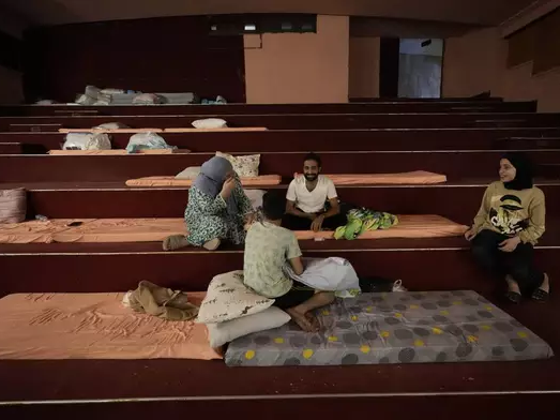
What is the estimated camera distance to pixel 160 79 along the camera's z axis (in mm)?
6284

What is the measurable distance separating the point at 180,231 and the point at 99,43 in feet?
17.7

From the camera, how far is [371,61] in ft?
22.6

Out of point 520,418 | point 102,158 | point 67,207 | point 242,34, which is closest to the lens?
point 520,418

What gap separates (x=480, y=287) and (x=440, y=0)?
5.05 meters

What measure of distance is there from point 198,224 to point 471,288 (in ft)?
5.57

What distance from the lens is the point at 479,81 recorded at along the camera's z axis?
6539 mm

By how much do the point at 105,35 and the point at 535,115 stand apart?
6.68m

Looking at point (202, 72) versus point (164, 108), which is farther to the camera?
point (202, 72)

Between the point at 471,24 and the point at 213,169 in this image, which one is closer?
the point at 213,169

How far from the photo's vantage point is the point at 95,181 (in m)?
3.47

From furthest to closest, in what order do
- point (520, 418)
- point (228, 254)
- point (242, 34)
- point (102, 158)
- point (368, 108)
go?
1. point (242, 34)
2. point (368, 108)
3. point (102, 158)
4. point (228, 254)
5. point (520, 418)

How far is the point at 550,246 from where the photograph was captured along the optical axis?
6.60ft

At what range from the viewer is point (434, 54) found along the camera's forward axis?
8828 millimetres

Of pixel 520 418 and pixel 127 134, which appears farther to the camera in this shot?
pixel 127 134

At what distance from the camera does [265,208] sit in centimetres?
259

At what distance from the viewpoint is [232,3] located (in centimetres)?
561

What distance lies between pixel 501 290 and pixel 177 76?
592cm

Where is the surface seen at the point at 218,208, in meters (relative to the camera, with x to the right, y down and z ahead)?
(-0.37, -0.01, 2.21)

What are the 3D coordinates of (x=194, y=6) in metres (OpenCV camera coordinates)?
(-1.35, -3.22, 5.74)

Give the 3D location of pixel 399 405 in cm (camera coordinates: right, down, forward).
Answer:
(42, 69, 123)

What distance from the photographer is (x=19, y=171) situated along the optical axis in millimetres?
3509

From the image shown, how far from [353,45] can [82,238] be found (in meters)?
6.16
